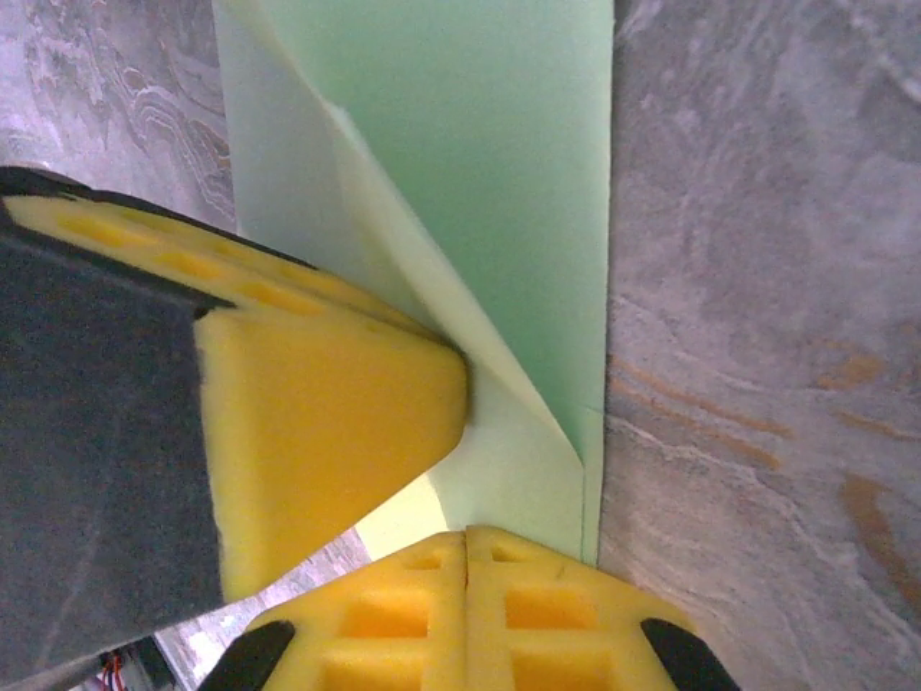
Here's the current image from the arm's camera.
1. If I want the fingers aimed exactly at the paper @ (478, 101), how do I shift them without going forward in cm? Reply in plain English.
The offset is 0.1 centimetres to the right and 7.0 centimetres up.
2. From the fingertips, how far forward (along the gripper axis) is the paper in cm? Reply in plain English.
1.0 centimetres from the fingertips.
